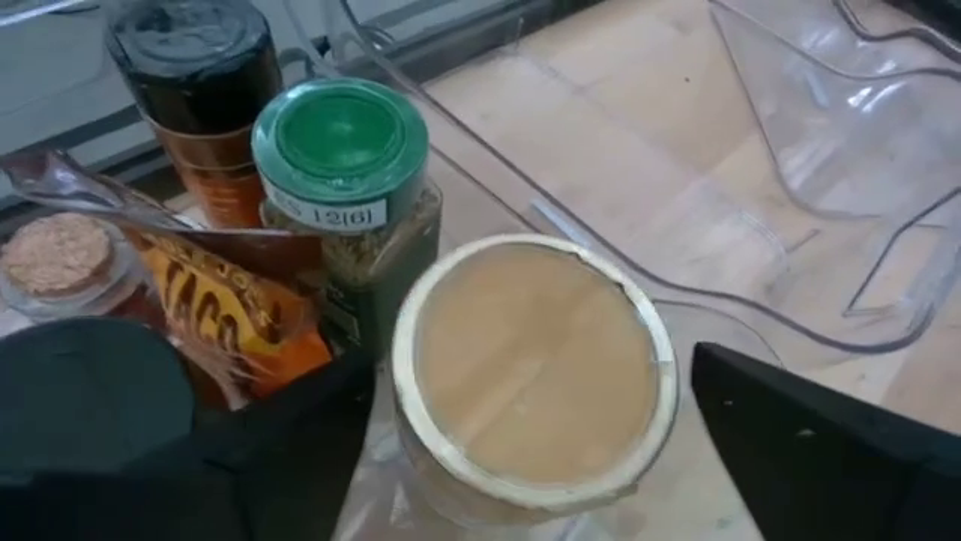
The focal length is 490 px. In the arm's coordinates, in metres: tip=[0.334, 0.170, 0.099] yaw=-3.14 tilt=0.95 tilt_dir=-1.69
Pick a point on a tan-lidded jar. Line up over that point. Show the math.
Tan-lidded jar: pixel (535, 374)
Spot straight below the gripper: (529, 360)
Gap right in the image ≈ -0.001 m
Gap up in the image ≈ -0.005 m
Image right, in the arm's axes = (cos(yaw), sin(yaw)) = (cos(-3.14), sin(-3.14)) = (-1.000, -0.002)
Image up, in the arm's axes = (-sin(yaw), cos(yaw)) = (0.002, -1.000)
Move = gap right · image right + gap up · image up = -0.001 · (-1.000, -0.002) + (-0.005) · (0.002, -1.000) = (0.001, 0.005) m
New position = tip + move = (0.334, 0.170) + (0.001, 0.005) = (0.335, 0.175) m
Distance to move = √(0.001² + 0.005²) = 0.005 m
Lined up before the move (within 0.02 m)? 0.005 < 0.02, so yes
